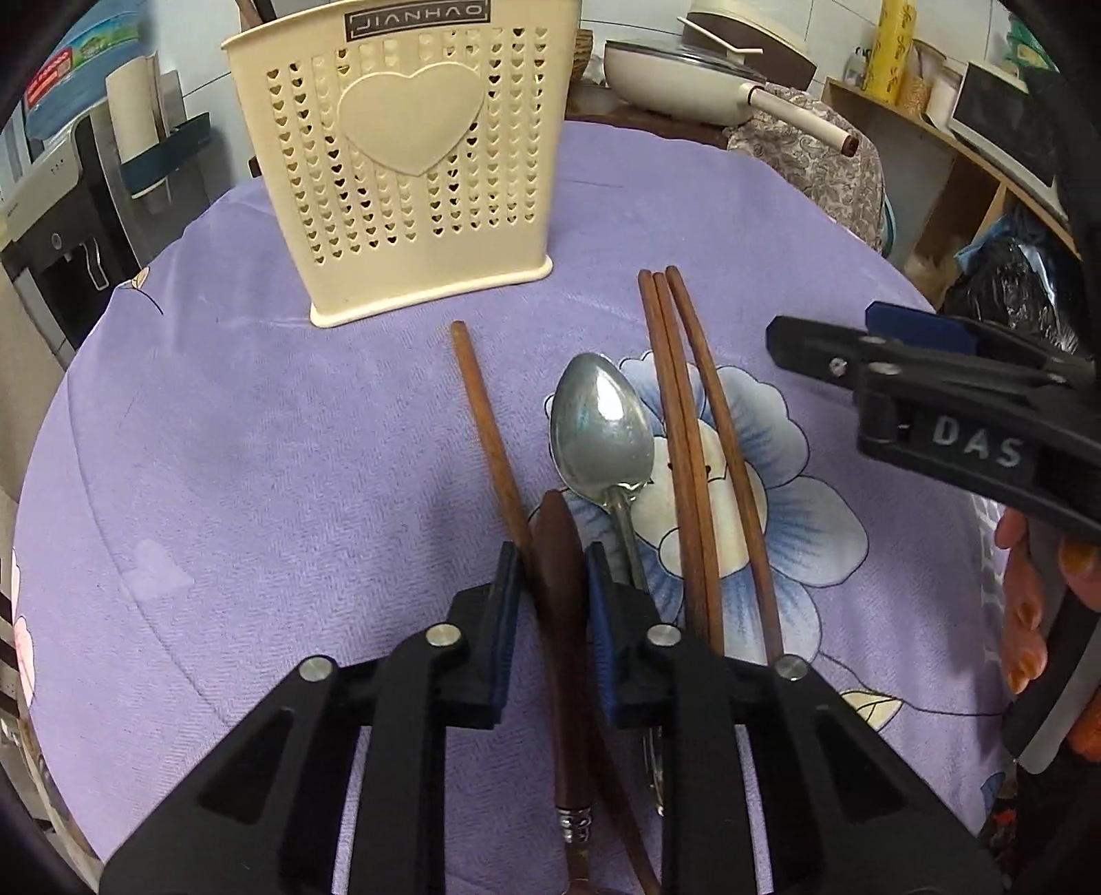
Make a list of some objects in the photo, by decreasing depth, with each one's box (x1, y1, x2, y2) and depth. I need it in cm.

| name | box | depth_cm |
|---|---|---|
| metal spoon | [550, 353, 654, 591] | 13.8 |
| brown wooden chopstick | [639, 271, 722, 648] | 13.0 |
| brown wooden chopstick | [451, 321, 660, 895] | 9.0 |

